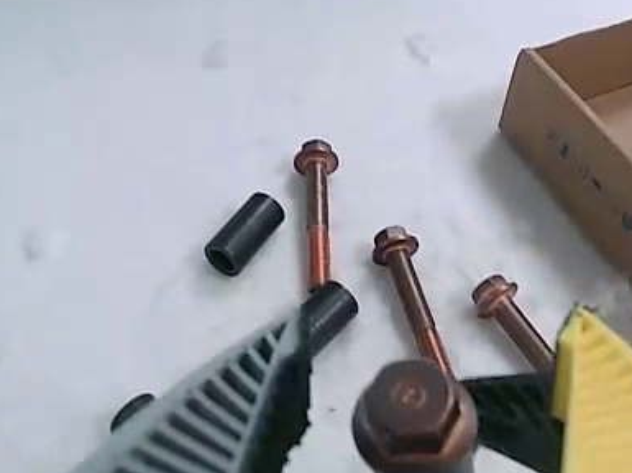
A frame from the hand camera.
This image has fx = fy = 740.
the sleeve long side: 4 cm
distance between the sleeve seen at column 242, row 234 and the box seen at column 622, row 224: 16 cm
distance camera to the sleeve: 30 cm
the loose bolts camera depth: 30 cm
